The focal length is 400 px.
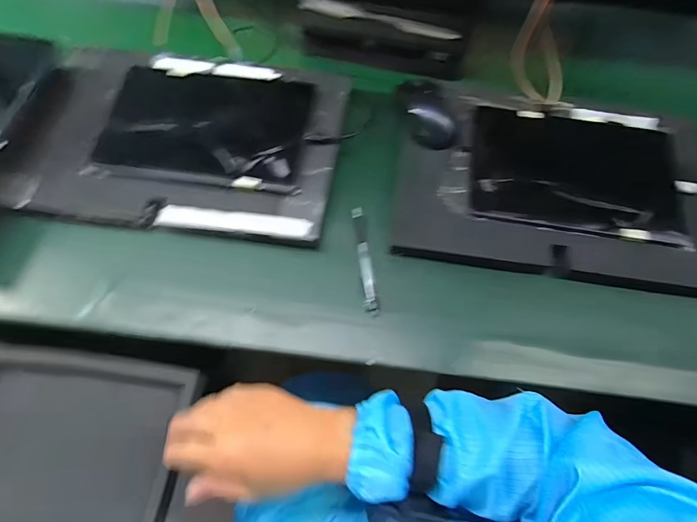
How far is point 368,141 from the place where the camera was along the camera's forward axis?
544mm

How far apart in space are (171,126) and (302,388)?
0.389 meters

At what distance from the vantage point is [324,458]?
0.350m

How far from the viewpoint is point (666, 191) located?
0.453 m

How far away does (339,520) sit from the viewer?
0.423 m

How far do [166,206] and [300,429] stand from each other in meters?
0.297

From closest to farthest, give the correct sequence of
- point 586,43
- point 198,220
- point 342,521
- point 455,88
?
point 342,521 < point 198,220 < point 455,88 < point 586,43

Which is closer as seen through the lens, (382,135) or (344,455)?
(344,455)

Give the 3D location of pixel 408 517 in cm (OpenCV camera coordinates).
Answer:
(5.4, 23.0, 35.7)

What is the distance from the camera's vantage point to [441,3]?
1.716ft

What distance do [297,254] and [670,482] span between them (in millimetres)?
394

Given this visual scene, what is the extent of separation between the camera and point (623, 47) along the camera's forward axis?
735 millimetres

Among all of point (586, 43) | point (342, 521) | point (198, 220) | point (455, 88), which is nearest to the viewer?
point (342, 521)

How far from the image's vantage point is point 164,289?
454 millimetres

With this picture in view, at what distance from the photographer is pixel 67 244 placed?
485 millimetres

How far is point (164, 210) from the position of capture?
1.561 feet

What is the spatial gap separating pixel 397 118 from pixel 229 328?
0.340 metres

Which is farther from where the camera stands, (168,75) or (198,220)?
(168,75)

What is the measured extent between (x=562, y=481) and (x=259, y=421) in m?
0.256

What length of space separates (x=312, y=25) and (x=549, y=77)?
341 mm

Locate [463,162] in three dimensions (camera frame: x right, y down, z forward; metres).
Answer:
(0.144, -0.123, 0.494)

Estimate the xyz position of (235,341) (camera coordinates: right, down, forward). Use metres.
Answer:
(-0.123, 0.087, 0.441)

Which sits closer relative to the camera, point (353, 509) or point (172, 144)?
point (353, 509)
